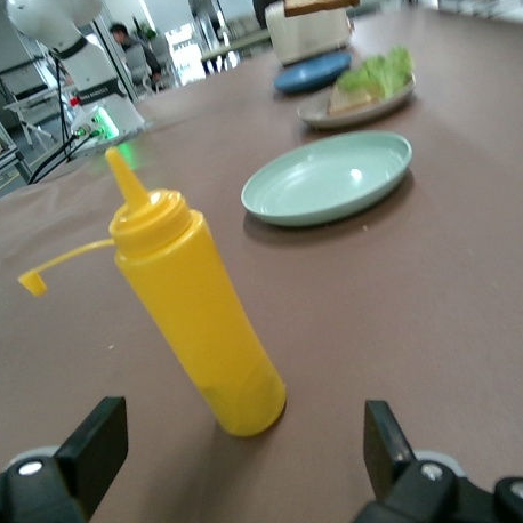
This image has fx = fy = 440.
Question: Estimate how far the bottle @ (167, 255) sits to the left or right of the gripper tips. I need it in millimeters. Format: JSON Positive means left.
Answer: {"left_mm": 38}

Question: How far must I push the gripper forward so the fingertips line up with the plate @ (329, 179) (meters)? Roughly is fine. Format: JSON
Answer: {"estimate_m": 0.37}

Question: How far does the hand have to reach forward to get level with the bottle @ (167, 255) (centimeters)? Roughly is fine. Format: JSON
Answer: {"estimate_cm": 4}

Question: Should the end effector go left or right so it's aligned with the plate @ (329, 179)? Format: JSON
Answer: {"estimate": "right"}

